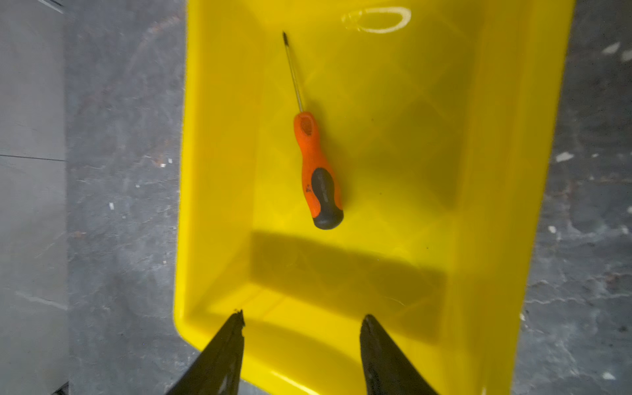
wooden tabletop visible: nope
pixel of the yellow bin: (222, 171)
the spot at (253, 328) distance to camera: 16.0 centimeters
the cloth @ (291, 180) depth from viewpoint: no cloth in view
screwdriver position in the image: (316, 171)
